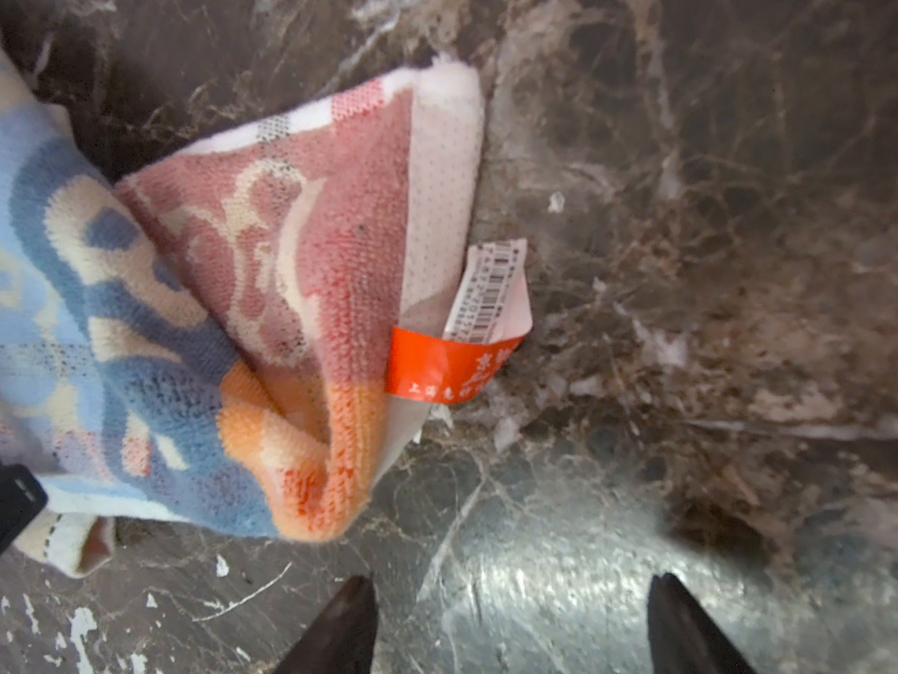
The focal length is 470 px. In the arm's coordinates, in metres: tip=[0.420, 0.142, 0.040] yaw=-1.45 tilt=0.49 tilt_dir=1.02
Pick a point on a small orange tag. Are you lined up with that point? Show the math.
Small orange tag: at (439, 371)
Where the gripper would land: (546, 528)
Gap right in the picture ≈ -0.020 m
Gap up in the picture ≈ 0.041 m
Picture right, in the arm's axes = (cos(yaw), sin(yaw)) = (cos(-1.45), sin(-1.45)) = (0.121, -0.993)
Picture up, in the arm's axes = (-sin(yaw), cos(yaw)) = (0.993, 0.121)
Move = gap right · picture right + gap up · picture up = -0.020 · (0.121, -0.993) + 0.041 · (0.993, 0.121) = (0.038, 0.025) m
Target = tip + move = (0.420, 0.142) + (0.038, 0.025) = (0.458, 0.167) m
Distance to move = √(0.038² + 0.025²) = 0.045 m
Lined up (within 0.02 m)? 0.045 ≥ 0.02, so no
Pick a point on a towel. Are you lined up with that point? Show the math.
Towel: at (160, 330)
Where the gripper would land: (546, 528)
Gap right in the picture ≈ -0.095 m
Gap up in the picture ≈ 0.047 m
Picture right, in the arm's axes = (cos(yaw), sin(yaw)) = (cos(-1.45), sin(-1.45)) = (0.121, -0.993)
Picture up, in the arm's axes = (-sin(yaw), cos(yaw)) = (0.993, 0.121)
Move = gap right · picture right + gap up · picture up = -0.095 · (0.121, -0.993) + 0.047 · (0.993, 0.121) = (0.035, 0.100) m
Target = tip + move = (0.420, 0.142) + (0.035, 0.100) = (0.455, 0.242) m
Distance to move = √(0.035² + 0.100²) = 0.106 m
Lined up (within 0.02 m)? 0.106 ≥ 0.02, so no
